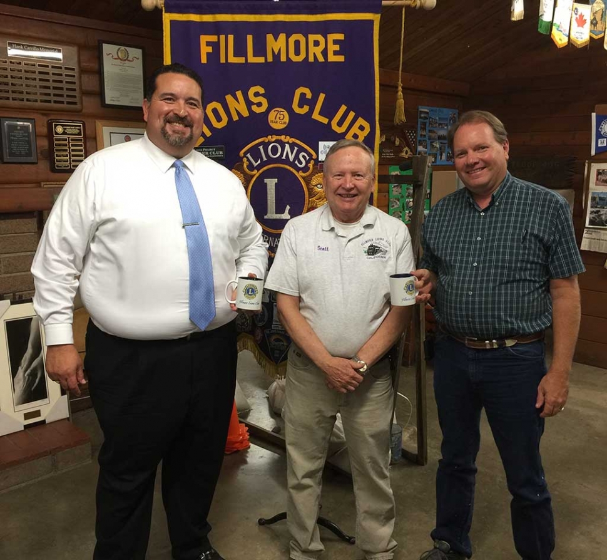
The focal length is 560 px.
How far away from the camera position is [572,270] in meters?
1.68

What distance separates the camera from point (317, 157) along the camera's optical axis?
2.59 metres

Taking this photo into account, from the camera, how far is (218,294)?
184 centimetres

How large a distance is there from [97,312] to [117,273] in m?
0.14

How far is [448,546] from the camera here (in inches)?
80.5

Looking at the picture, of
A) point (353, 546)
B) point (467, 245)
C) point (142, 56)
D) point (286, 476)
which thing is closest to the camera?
point (467, 245)

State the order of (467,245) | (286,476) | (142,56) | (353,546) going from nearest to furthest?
1. (467,245)
2. (353,546)
3. (286,476)
4. (142,56)

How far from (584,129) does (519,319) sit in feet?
12.1

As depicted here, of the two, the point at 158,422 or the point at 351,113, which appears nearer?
the point at 158,422

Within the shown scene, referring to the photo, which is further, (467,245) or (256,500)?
(256,500)

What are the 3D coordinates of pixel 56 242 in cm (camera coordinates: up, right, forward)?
(11, -74, 166)

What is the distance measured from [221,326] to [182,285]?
0.78 ft

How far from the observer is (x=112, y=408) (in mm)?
1762

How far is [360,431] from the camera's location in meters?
1.95

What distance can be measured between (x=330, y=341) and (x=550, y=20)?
232 centimetres

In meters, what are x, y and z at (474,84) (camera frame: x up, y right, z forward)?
(1.86, 1.62, 5.29)

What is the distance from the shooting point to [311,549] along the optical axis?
205 cm

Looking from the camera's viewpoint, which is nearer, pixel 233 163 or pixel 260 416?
pixel 233 163

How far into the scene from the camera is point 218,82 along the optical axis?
2.55m

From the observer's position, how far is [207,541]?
212 centimetres

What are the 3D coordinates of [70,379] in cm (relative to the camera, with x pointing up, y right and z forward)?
(-30, -71, 171)

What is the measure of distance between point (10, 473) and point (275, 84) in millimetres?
2197

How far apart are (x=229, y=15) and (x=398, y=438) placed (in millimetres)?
2183
